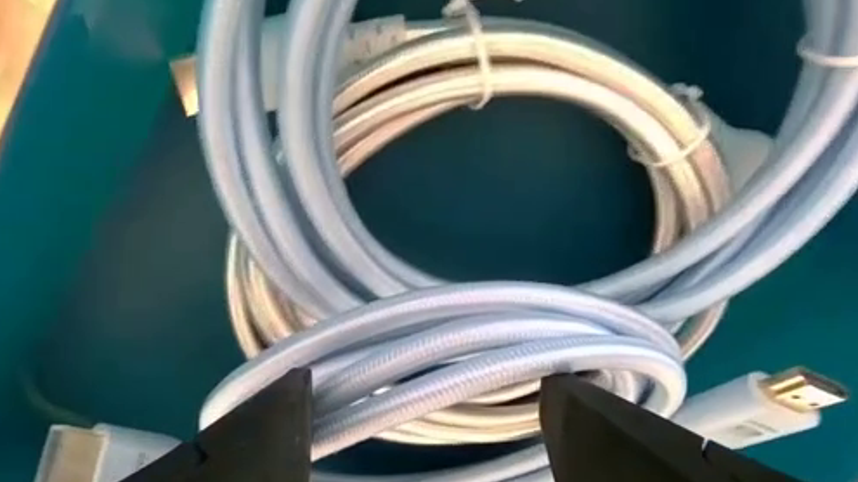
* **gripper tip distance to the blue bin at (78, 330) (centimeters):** 11.6
